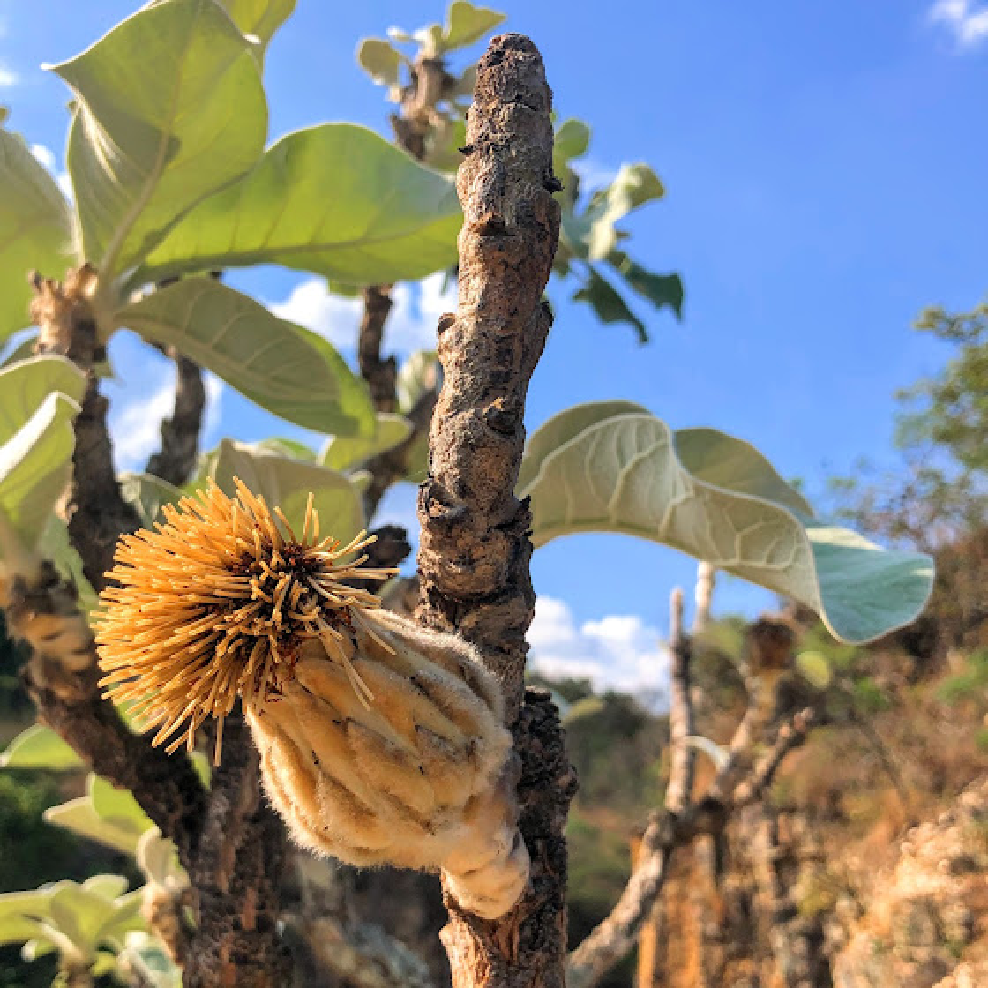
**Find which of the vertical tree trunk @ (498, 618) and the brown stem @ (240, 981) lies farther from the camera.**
The brown stem.

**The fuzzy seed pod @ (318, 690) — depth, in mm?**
176 millimetres.

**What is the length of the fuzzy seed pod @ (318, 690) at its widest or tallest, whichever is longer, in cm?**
7.5 centimetres.

